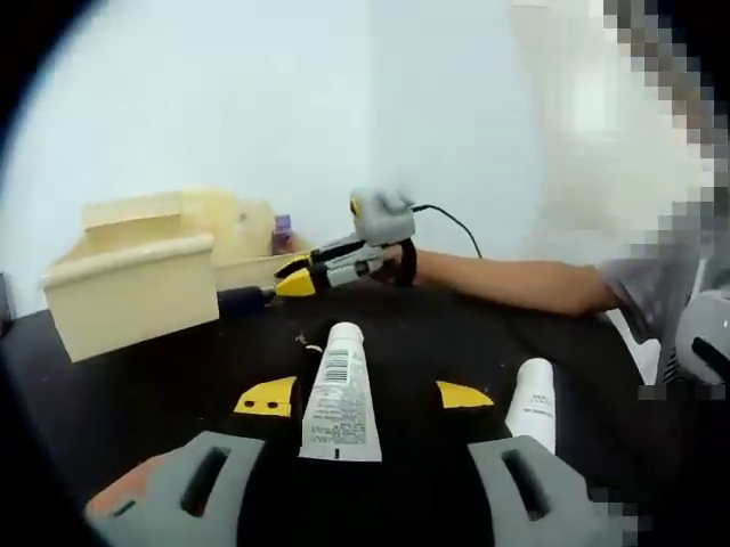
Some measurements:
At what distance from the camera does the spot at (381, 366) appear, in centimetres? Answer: 18.2 centimetres
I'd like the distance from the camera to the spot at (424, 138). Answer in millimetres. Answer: 608 millimetres
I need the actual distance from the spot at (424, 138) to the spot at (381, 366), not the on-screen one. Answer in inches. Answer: 25.6 inches
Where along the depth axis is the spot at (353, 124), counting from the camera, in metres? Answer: 0.638 metres
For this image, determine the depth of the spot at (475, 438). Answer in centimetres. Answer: 6.1 centimetres
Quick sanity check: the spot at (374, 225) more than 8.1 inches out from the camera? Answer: yes
